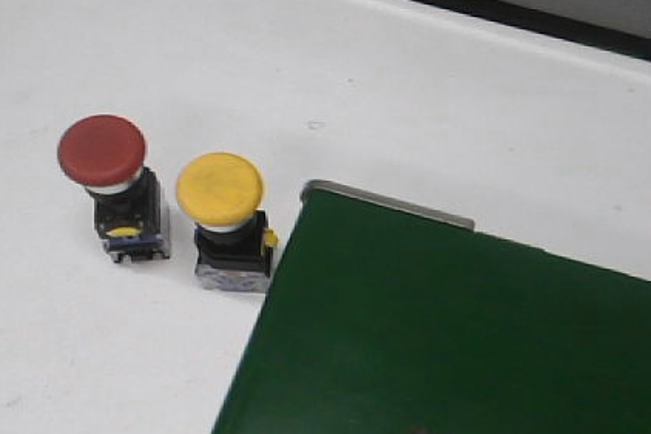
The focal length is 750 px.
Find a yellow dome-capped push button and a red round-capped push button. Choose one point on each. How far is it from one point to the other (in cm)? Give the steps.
Yellow dome-capped push button: at (219, 187), depth ≈ 33.5 cm
Red round-capped push button: at (102, 150), depth ≈ 34.0 cm
Difference across the image ≈ 5.6 cm
Depth difference = 34.0 − 33.5 = 0.5 cm
Total distance = √(difference across the image² + depth difference²) = √(5.6² + 0.5²) = 5.6 cm
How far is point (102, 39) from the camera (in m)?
0.47
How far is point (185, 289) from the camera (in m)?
0.40
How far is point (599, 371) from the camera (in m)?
0.31
